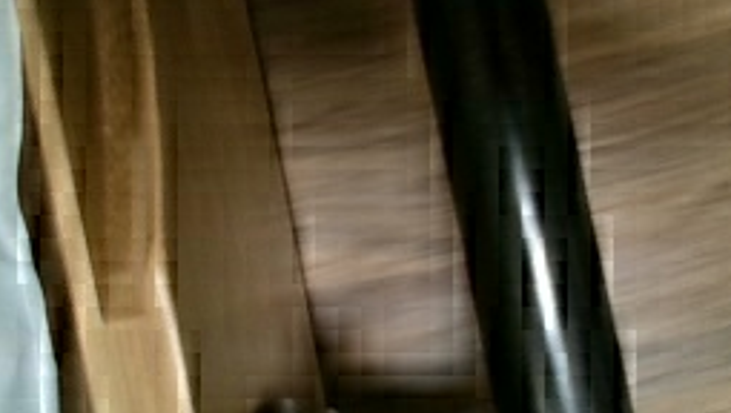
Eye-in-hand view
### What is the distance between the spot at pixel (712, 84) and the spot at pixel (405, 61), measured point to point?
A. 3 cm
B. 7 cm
B

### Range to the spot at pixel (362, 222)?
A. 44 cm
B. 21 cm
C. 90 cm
B

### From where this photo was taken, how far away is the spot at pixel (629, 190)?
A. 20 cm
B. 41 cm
A

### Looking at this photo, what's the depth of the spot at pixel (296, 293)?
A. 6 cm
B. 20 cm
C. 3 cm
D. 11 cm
B

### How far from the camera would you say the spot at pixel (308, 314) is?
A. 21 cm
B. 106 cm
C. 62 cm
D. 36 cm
A

